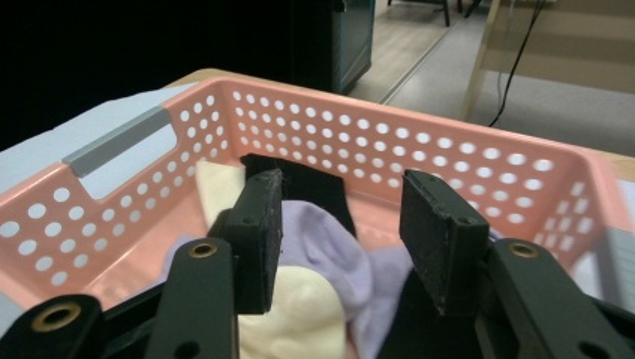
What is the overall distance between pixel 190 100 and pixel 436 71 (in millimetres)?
2201

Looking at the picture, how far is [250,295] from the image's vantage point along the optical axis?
7.7cm

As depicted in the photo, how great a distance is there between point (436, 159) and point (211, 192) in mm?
175

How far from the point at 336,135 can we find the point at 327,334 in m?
0.15

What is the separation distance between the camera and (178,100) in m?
0.26

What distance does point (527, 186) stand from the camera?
21.4 cm

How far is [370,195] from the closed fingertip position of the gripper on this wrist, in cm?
17.2

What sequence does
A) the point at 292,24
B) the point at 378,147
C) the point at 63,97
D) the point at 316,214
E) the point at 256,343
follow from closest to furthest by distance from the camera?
the point at 256,343
the point at 316,214
the point at 378,147
the point at 63,97
the point at 292,24

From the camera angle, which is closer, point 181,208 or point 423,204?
point 423,204

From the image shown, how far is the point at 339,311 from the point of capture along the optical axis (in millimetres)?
166

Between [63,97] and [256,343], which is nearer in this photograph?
[256,343]

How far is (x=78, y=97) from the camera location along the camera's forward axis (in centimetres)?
104.6

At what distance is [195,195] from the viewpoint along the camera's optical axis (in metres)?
0.29

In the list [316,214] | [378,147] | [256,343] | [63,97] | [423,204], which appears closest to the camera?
[423,204]

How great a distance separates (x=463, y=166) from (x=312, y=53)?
4.321ft

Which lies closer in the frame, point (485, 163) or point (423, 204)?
point (423, 204)

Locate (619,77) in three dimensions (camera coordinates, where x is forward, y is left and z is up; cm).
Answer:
(112.6, -105.1, 35.5)

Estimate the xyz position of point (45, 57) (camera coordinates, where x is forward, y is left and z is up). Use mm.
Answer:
(933, 783, 352)

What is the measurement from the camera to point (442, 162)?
233mm

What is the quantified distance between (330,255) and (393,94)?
6.147ft

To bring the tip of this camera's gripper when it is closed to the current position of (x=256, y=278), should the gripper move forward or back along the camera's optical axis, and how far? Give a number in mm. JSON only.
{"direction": "back", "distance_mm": 37}

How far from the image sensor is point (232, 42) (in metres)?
1.44

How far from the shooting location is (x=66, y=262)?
210mm

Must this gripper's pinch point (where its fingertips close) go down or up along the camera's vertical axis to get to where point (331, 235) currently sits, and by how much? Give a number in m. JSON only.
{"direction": "down", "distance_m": 0.029}

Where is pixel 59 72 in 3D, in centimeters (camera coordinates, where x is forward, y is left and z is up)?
(97.3, 77.6, 32.2)

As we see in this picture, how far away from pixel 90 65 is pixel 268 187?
1.25 meters

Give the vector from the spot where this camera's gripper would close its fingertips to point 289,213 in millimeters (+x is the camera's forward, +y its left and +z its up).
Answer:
(82, 25, -14)
